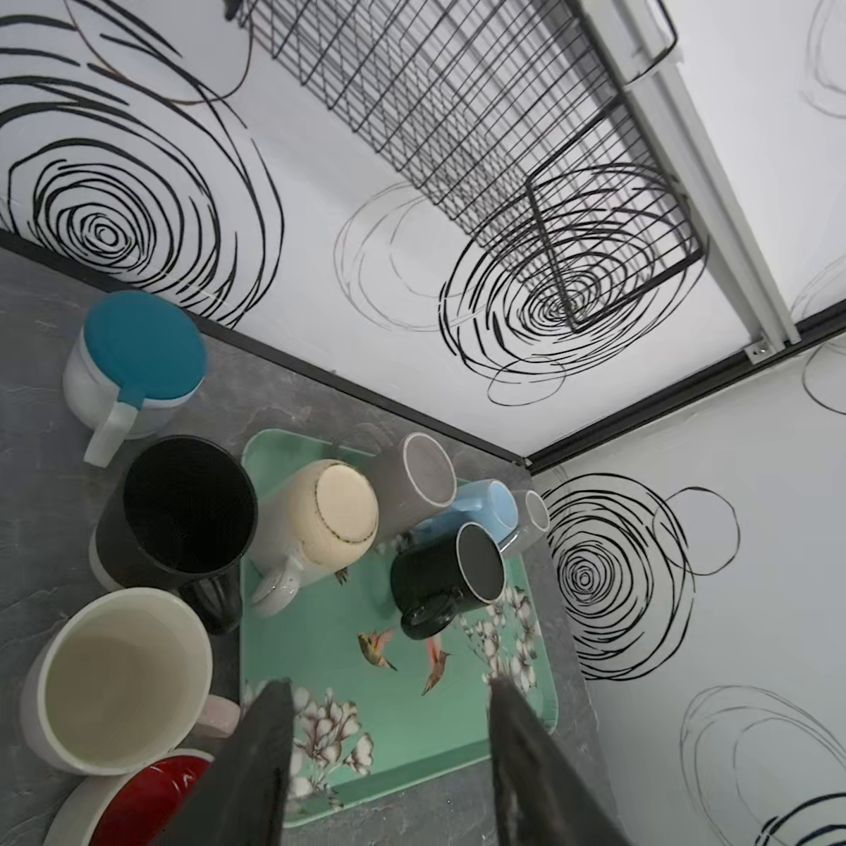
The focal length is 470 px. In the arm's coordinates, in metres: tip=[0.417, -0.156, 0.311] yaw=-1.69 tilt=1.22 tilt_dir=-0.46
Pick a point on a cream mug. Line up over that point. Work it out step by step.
Cream mug: at (319, 518)
Where the gripper would land: (34, 768)
Gap right in the picture: about 0.117 m
Gap up in the picture: about 0.150 m
Picture right, in the arm's axes = (cos(yaw), sin(yaw)) = (cos(-1.69), sin(-1.69)) = (-0.119, -0.993)
Picture up, in the arm's axes = (-sin(yaw), cos(yaw)) = (0.993, -0.119)
Move = gap right * picture right + gap up * picture up = 0.117 * (-0.119, -0.993) + 0.150 * (0.993, -0.119) = (0.135, -0.134) m
Target = tip + move = (0.417, -0.156) + (0.135, -0.134) = (0.552, -0.290) m
Length of the move = sqrt(0.135^2 + (-0.134)^2) = 0.190 m
Lined up before moving (within 0.02 m)? 0.190 >= 0.02, so no
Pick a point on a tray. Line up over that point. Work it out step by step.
Tray: at (412, 735)
Where the gripper would land: (34, 768)
Gap right in the picture: about 0.308 m
Gap up in the picture: about 0.030 m
Picture right, in the arm's axes = (cos(yaw), sin(yaw)) = (cos(-1.69), sin(-1.69)) = (-0.119, -0.993)
Picture up, in the arm's axes = (-sin(yaw), cos(yaw)) = (0.993, -0.119)
Move = gap right * picture right + gap up * picture up = 0.308 * (-0.119, -0.993) + 0.030 * (0.993, -0.119) = (-0.007, -0.309) m
Target = tip + move = (0.417, -0.156) + (-0.007, -0.309) = (0.410, -0.465) m
Length of the move = sqrt((-0.007)^2 + (-0.309)^2) = 0.309 m
Lined up before moving (within 0.02 m)? 0.309 >= 0.02, so no
